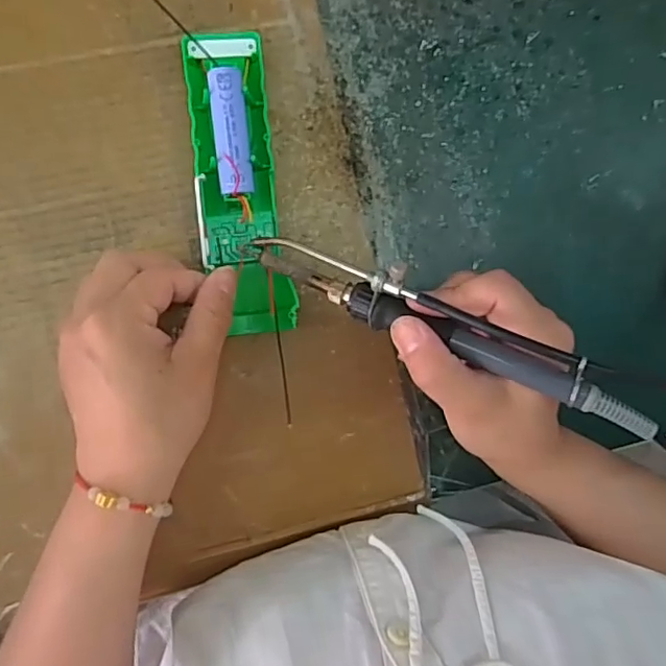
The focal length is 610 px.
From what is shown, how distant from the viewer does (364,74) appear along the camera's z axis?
34.9 cm

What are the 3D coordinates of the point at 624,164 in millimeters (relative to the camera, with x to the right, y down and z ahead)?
(178, -104, 366)

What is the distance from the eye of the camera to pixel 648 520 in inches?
12.81

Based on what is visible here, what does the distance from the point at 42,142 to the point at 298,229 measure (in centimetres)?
14.6

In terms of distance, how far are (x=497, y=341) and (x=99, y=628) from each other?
0.216 metres

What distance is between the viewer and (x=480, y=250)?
365mm

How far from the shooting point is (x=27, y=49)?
1.061ft

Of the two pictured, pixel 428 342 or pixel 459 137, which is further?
pixel 459 137

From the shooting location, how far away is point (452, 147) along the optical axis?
0.359 meters

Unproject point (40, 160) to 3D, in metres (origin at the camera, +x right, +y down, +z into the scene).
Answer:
(-0.159, -0.095, 0.330)

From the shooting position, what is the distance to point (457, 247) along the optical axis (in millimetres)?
364

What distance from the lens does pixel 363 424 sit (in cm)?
36.2

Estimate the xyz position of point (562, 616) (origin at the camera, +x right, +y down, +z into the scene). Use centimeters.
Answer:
(9.7, 11.9, 25.7)

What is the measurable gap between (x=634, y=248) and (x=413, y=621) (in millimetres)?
258

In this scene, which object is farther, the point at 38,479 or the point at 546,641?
the point at 38,479

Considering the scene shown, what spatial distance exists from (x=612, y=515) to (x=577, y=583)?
60 mm

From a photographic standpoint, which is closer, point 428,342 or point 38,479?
point 428,342

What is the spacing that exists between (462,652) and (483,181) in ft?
0.824

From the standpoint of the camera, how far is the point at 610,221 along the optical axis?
1.213 feet

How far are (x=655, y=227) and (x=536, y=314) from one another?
15.3 cm

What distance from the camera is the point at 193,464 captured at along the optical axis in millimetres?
347
